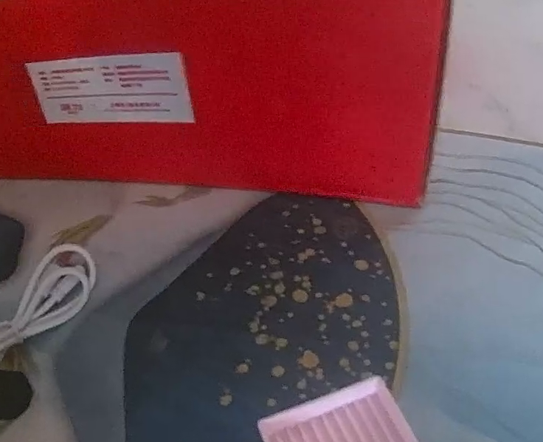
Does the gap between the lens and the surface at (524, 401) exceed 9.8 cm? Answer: Yes
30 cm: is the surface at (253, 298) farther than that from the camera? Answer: No
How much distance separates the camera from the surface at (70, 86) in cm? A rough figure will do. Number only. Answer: 24
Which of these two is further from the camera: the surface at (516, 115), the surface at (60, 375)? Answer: surface at (516, 115)
